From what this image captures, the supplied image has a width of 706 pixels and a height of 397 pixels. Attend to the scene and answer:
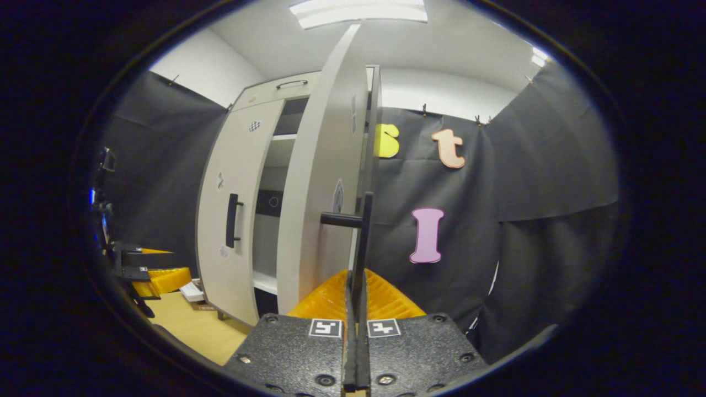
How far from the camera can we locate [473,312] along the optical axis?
2.226 feet

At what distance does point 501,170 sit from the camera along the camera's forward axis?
0.72 metres

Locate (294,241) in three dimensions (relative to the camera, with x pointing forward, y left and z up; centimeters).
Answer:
(9.5, 3.4, -2.5)

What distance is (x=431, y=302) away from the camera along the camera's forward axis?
75.9cm

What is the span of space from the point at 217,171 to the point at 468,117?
1350 millimetres

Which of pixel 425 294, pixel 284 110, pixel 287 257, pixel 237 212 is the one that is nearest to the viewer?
pixel 287 257

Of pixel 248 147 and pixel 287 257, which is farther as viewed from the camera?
pixel 248 147

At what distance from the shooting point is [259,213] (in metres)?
0.71

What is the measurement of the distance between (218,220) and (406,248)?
2.630ft

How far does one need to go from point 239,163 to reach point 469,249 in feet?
3.50

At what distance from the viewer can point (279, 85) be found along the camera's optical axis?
16.38 inches

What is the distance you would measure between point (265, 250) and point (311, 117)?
2.453 feet

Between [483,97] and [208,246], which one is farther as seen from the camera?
[483,97]

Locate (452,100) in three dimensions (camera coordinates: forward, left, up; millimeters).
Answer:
(886, -674, 799)

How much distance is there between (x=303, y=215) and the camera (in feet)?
0.32

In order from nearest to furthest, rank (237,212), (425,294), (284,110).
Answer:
(237,212) < (284,110) < (425,294)

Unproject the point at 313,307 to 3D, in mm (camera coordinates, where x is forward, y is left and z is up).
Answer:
(80, 23, -66)

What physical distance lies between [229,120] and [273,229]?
1.722ft

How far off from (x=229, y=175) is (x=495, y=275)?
1.30 meters

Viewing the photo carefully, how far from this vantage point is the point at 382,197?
0.89 metres

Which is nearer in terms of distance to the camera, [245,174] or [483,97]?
[245,174]

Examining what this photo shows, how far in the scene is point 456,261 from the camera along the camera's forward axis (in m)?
0.77

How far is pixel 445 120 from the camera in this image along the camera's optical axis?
2.852ft
